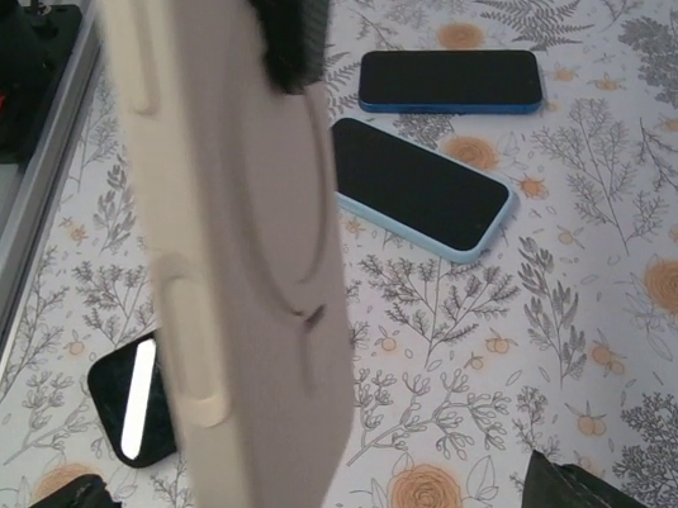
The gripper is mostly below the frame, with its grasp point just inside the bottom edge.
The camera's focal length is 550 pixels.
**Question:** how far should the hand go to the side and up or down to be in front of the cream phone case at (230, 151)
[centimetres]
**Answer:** left: 1.5 / up: 5.8

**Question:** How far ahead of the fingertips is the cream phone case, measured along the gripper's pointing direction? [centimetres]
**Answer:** 0.9

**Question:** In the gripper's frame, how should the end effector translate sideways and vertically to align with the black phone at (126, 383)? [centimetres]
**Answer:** left: 12.5 / down: 11.0

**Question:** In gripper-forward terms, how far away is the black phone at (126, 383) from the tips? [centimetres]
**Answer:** 20.3

